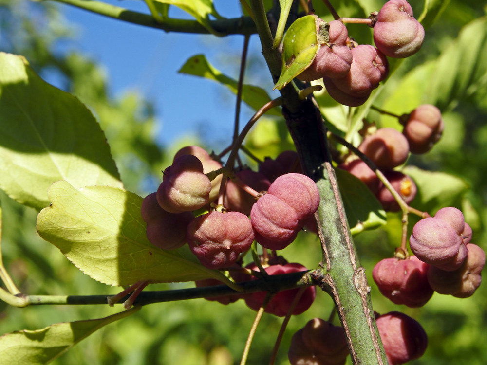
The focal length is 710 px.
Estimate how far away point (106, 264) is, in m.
0.129
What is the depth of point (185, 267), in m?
0.133
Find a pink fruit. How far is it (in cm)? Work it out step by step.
Location: (284, 209)
Opposite edges: (260, 243), (308, 177)
Span in the image = √((308 − 260)² + (243 − 177)²) = 82 px
Actual span ≈ 1.3 cm
Depth = focal length × actual span ÷ span in the image = 710 × 1.3 ÷ 82 = 11.3 cm
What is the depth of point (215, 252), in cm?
11.7
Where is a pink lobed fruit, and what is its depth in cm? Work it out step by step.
Location: (283, 296)
Opposite edges: (245, 295), (315, 291)
Span in the image = √((315 − 245)² + (295 − 291)²) = 70 px
Actual span ≈ 1.4 cm
Depth = focal length × actual span ÷ span in the image = 710 × 1.4 ÷ 70 = 14.2 cm
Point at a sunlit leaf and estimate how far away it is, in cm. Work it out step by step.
Location: (111, 237)
Opposite edges: (48, 207), (219, 277)
Span in the image = √((219 − 48)² + (277 − 207)²) = 185 px
Actual span ≈ 3.3 cm
Depth = focal length × actual span ÷ span in the image = 710 × 3.3 ÷ 185 = 12.7 cm
